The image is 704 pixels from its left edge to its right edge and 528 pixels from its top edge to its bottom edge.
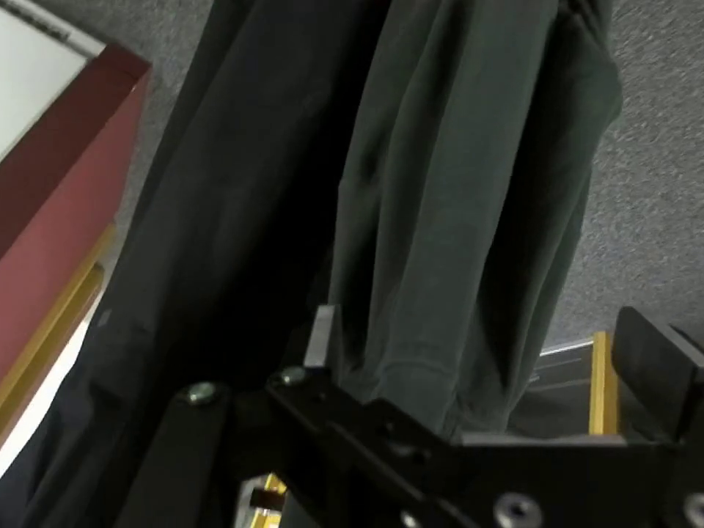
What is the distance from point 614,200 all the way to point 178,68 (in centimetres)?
180.5

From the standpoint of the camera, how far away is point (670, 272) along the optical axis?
2.20 m

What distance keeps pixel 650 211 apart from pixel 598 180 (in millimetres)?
278

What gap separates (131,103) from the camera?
2076mm

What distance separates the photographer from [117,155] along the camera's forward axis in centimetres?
229.6

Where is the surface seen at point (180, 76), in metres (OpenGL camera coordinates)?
(-0.687, 0.757, -2.067)

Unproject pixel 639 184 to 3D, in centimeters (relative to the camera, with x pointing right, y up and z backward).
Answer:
(108.2, 30.0, -183.3)

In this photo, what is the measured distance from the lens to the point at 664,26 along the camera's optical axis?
1349 mm

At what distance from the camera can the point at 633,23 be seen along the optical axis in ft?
4.48

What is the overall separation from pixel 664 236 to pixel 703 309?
64.1 cm

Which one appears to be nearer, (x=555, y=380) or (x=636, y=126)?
(x=636, y=126)

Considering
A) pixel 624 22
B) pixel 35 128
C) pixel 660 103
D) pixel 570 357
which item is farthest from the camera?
pixel 570 357

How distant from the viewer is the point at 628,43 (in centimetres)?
141.7

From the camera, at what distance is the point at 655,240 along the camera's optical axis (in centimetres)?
205.6

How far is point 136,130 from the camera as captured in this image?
8.015 feet

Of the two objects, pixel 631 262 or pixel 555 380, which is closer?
pixel 631 262

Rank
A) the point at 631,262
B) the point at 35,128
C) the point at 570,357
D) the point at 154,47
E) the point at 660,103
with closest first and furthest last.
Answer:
the point at 660,103 < the point at 35,128 < the point at 154,47 < the point at 631,262 < the point at 570,357

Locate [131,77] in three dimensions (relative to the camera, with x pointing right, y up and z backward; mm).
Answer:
(-844, 720, -1983)

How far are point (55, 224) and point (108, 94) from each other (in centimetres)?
51.9

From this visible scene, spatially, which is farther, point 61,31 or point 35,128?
point 61,31

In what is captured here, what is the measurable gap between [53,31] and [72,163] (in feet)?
1.95

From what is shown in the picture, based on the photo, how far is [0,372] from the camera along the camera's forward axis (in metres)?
2.39

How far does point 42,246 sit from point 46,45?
0.74m
